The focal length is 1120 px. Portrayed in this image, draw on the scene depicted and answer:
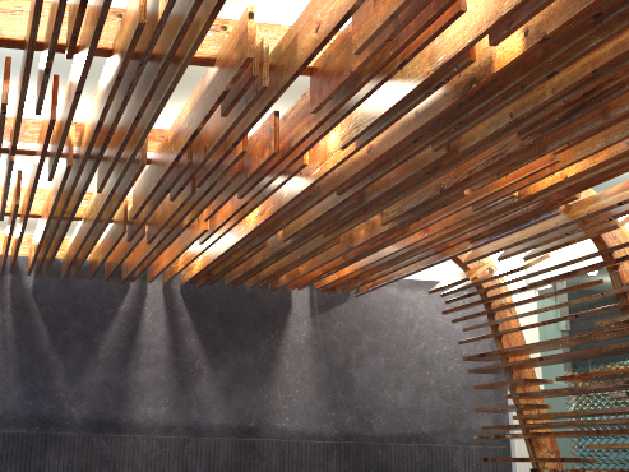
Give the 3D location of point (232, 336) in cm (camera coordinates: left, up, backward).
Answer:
(68, -81, -934)

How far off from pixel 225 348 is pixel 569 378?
10.3ft

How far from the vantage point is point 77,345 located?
29.4 ft

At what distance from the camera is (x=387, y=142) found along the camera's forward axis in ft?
16.8

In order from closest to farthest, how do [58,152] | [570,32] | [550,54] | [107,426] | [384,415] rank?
[570,32] < [550,54] < [58,152] < [107,426] < [384,415]

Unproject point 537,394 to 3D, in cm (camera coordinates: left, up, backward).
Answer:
(-140, -98, -751)

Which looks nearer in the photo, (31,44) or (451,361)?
(31,44)

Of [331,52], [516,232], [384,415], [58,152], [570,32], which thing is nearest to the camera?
[570,32]

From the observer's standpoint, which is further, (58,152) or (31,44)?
(58,152)

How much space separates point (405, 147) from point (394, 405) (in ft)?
16.0

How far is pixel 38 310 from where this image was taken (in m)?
8.91

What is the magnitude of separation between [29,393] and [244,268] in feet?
6.42

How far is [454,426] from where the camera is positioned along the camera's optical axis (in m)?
9.76

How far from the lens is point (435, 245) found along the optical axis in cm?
740

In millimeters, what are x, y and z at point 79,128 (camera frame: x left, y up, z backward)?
(1257, 571, -5907)

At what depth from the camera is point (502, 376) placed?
393 inches

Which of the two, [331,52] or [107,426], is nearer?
[331,52]

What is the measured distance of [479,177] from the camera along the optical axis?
18.6 feet

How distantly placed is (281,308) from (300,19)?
563 cm

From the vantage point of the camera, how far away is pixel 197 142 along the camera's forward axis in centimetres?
552

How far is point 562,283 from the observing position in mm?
9695

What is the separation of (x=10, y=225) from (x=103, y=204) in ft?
3.11

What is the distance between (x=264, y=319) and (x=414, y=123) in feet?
15.9
